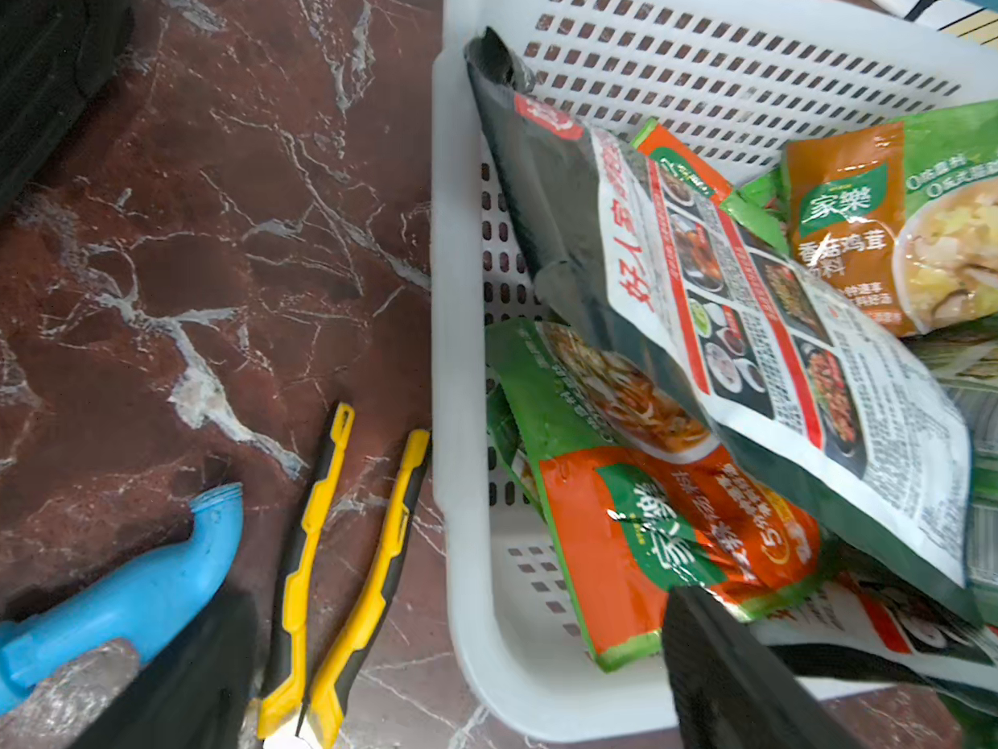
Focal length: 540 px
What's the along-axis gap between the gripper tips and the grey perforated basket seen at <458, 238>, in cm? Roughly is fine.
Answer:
10 cm
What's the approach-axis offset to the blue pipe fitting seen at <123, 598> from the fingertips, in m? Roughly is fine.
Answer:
0.07 m
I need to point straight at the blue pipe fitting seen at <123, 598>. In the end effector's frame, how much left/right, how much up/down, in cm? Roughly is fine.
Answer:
left: 12 cm; down: 9 cm
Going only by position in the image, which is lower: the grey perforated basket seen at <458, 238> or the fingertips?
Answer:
the fingertips
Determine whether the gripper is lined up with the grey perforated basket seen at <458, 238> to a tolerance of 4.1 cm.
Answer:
yes
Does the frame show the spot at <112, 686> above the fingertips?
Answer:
no
